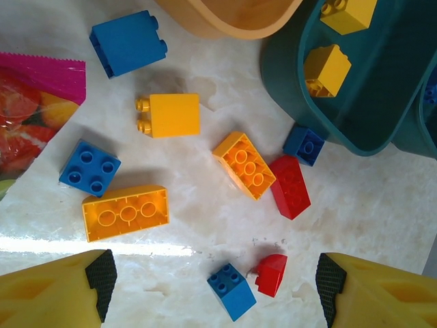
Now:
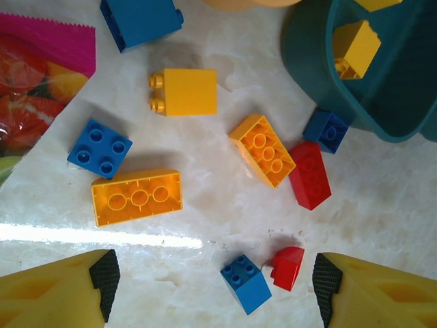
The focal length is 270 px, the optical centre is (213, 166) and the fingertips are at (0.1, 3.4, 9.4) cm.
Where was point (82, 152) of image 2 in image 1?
[73, 173]
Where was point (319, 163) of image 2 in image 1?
[298, 175]
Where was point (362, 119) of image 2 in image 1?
[334, 136]
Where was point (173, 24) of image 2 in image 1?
[157, 54]
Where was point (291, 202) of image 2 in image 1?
[273, 212]
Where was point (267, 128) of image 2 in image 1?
[248, 145]
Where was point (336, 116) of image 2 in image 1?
[312, 131]
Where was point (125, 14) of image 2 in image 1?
[113, 46]
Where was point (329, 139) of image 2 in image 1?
[307, 153]
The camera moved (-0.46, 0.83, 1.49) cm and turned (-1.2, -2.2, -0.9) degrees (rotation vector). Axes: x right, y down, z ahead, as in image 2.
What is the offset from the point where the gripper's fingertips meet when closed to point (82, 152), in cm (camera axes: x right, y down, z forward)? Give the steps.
In image 1: (73, 173)
Lens distortion: small
Without the rotation = (73, 173) rotated by (1.2, 2.2, 0.9) degrees = (86, 165)
Shift in y = 165 - 152 = 13 px
Pixels from centre = 165 - 166 = -1 px
Depth = (focal length * move down - pixels from centre * move ahead) / shift = (270 * 0.83 - (-1) * 1.49) / 13 = (224.1 - (-1.49)) / 13 = 225.59 / 13 = 17.4 cm
Right of the camera = (x - centre x) * depth / focal length = (82 - 213) * 17.4 / 270 = -8.4 cm
Down from the camera = (y - centre y) * depth / focal length = (152 - 166) * 17.4 / 270 = -0.9 cm
Offset = (right, down, depth) - fingertips = (-8.4, -0.9, 17.4) - (0.1, 3.4, 9.4) = (-8.5, -4.3, 8.0) cm
Would the fingertips close on that exact spot? no
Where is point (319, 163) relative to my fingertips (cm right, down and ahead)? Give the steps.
In image 1: (298, 175)
Lens distortion: small
Without the rotation = (298, 175) rotated by (1.2, 2.2, 0.9) degrees = (309, 171)
Shift in x = 309 - 319 = -10 px
Pixels from centre = 309 - 213 = 96 px
Depth = (focal length * move right - pixels from centre * move ahead) / shift = (270 * (-0.46) - 96 * 1.49) / (-10) = (-124.2 - 143.04) / (-10) = -267.24 / (-10) = 26.7 cm
Right of the camera = (x - centre x) * depth / focal length = (319 - 213) * 26.7 / 270 = 10.5 cm
Down from the camera = (y - centre y) * depth / focal length = (163 - 166) * 26.7 / 270 = -0.3 cm
Offset = (right, down, depth) - fingertips = (10.5, -0.3, 26.7) - (0.1, 3.4, 9.4) = (10.4, -3.7, 17.3) cm
Would the fingertips close on that exact spot? no
